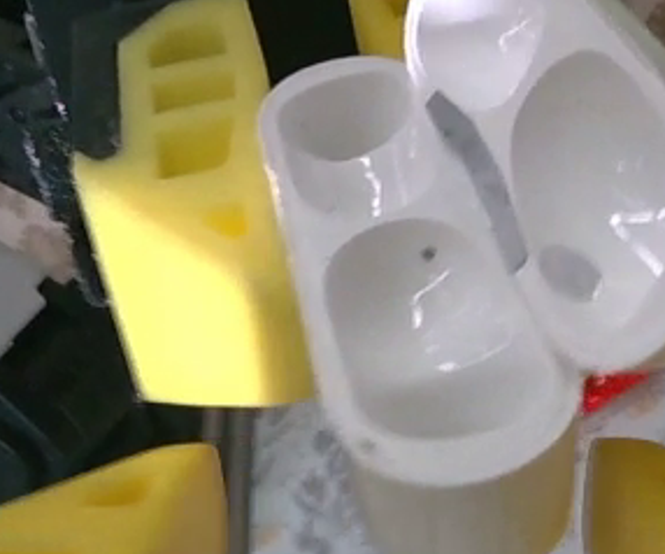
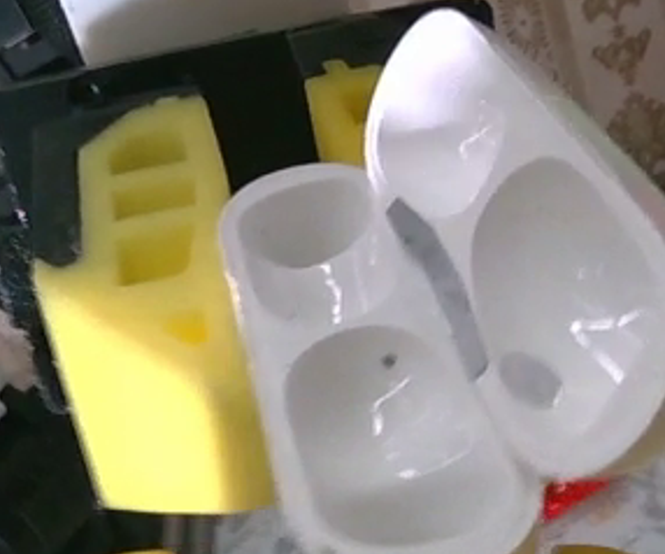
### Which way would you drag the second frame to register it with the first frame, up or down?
up

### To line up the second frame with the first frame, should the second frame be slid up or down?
up

